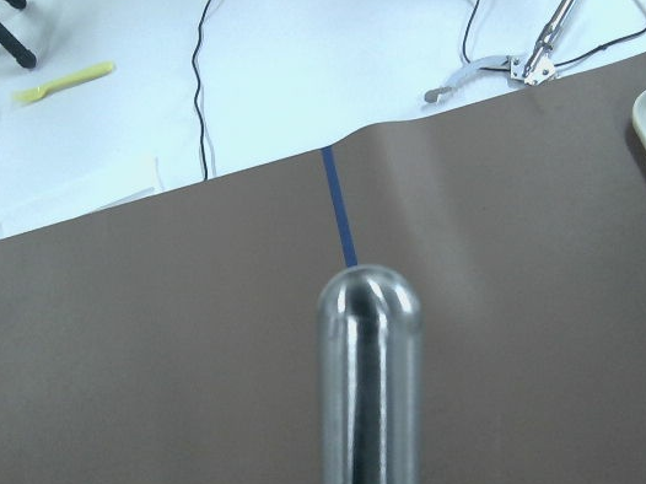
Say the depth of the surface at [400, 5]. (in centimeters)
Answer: It's 80.0 cm away.
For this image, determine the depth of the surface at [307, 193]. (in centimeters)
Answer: Around 53.6 cm.
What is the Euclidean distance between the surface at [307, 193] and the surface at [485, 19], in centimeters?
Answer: I'd say 39.8 cm.
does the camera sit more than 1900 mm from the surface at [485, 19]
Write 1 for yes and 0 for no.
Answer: 0
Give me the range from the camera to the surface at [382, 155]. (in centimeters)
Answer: 53.8 cm from the camera.
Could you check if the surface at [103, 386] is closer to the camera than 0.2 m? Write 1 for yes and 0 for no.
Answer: 0
